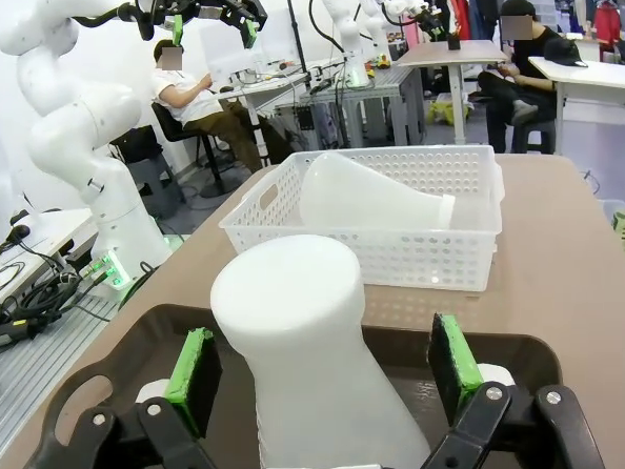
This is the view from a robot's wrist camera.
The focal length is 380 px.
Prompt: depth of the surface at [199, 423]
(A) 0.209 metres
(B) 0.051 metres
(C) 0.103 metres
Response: (C)

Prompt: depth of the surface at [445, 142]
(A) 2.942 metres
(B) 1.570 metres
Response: (A)

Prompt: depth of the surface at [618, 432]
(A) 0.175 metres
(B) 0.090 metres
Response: (A)

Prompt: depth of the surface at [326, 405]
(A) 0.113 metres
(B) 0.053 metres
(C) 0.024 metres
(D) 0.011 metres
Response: (A)

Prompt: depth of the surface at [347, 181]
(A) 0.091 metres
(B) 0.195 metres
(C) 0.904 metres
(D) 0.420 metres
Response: (D)

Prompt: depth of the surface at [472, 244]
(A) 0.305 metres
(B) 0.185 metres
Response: (A)

